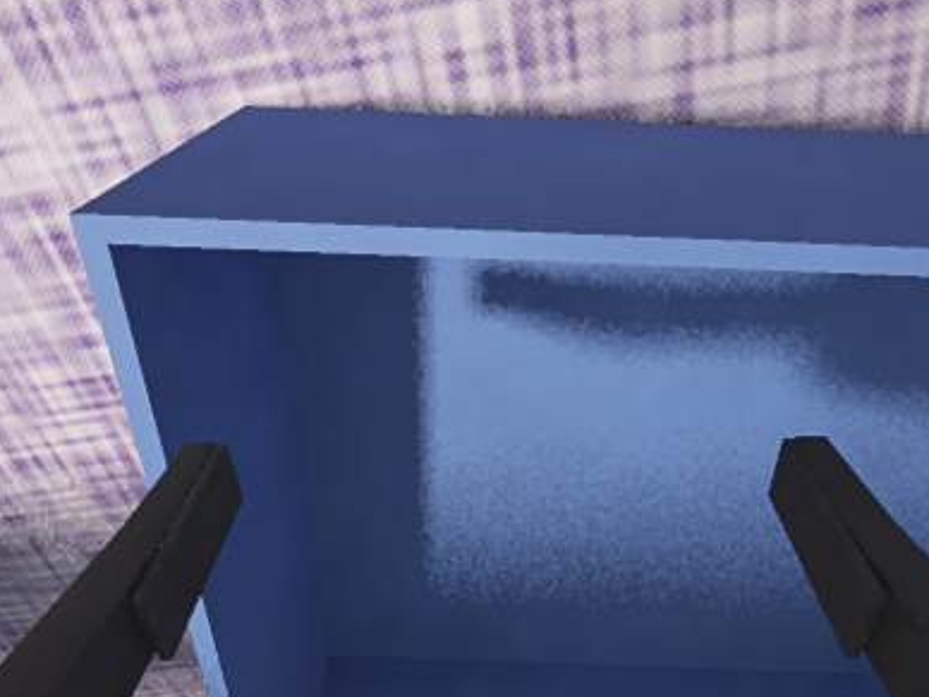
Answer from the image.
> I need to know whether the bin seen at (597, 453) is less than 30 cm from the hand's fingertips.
yes
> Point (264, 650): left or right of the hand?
left
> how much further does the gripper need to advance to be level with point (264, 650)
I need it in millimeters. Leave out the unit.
27
